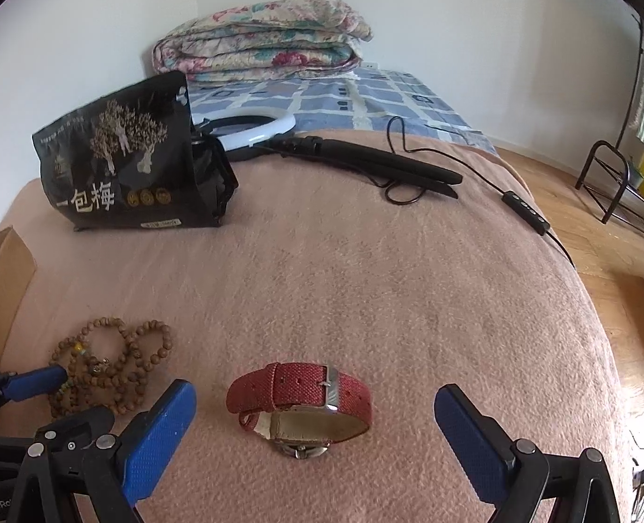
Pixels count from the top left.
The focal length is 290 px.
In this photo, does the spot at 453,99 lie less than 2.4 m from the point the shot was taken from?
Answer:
Yes.
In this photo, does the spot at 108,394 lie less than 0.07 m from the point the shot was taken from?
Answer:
No.
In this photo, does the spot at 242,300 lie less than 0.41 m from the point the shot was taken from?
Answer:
Yes.
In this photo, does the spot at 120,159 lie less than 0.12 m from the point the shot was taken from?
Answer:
No.
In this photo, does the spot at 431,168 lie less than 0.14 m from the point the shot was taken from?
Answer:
No.
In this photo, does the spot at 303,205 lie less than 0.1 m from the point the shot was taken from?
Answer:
No.
